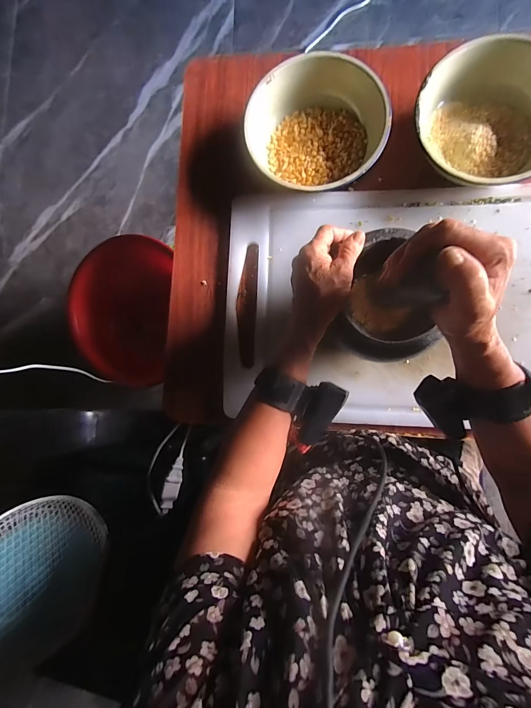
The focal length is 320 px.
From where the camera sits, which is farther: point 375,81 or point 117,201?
point 117,201

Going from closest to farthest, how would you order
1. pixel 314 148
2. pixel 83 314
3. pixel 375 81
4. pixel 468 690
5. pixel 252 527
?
pixel 468 690 < pixel 252 527 < pixel 375 81 < pixel 314 148 < pixel 83 314

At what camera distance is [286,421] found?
1.124ft

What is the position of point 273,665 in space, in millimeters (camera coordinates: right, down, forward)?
(5, 185, 189)

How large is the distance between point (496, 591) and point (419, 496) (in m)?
0.116

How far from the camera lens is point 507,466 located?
321mm

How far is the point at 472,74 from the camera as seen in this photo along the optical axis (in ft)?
1.457

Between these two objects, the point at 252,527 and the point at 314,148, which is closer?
the point at 252,527

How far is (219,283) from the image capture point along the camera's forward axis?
47.5 cm

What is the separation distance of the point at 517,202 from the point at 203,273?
0.447 metres

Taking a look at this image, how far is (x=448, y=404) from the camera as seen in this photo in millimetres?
316

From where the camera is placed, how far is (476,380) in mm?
290

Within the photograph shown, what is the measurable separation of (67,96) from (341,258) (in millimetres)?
1136

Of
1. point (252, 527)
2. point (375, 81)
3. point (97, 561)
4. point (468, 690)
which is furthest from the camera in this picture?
point (97, 561)

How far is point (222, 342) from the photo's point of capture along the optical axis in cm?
45.9

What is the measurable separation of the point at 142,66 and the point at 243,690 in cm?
139.3

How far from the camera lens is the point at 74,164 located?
95.9 centimetres

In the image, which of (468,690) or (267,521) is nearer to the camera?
(468,690)

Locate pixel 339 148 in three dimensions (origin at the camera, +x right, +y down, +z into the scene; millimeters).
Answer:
(108, -298, 462)

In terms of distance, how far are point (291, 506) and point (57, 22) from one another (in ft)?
4.953

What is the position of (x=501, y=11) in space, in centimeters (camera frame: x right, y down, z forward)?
(68.8, -100.1, 93.0)

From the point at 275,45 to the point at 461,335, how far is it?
3.883 feet

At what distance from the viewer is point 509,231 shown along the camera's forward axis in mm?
427
